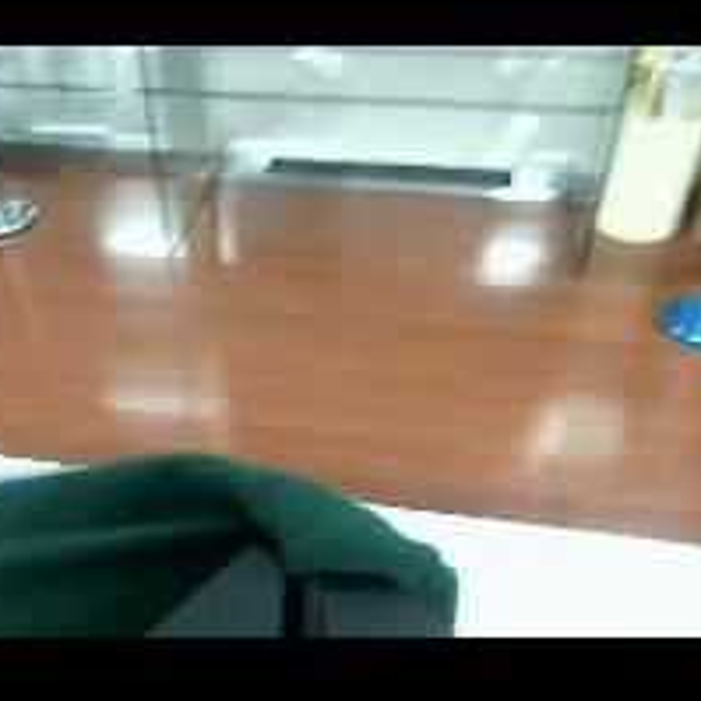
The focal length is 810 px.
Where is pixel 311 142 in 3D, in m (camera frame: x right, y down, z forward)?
(-0.057, -0.302, 1.187)

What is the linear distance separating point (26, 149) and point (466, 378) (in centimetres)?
81.8

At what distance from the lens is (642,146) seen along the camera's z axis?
3.162ft

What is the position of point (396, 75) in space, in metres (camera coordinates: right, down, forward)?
(0.060, -0.364, 1.097)

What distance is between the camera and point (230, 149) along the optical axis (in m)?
1.214

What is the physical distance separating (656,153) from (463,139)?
0.891 feet

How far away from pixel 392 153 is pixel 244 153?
0.727 feet

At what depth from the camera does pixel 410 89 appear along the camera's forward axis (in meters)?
1.105

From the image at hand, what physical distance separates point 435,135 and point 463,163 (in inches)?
2.24

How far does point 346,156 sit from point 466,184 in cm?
17.7

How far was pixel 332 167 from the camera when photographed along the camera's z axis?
1.196 m

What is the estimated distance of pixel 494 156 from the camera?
3.774ft

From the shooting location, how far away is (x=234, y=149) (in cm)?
121.3

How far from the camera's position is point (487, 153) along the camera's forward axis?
1.149 m

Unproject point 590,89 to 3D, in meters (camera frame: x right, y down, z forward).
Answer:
(0.298, -0.325, 1.054)

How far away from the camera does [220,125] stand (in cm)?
119.1

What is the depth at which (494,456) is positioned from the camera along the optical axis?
748mm

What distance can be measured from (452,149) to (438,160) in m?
0.024

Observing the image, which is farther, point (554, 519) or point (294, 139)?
point (294, 139)
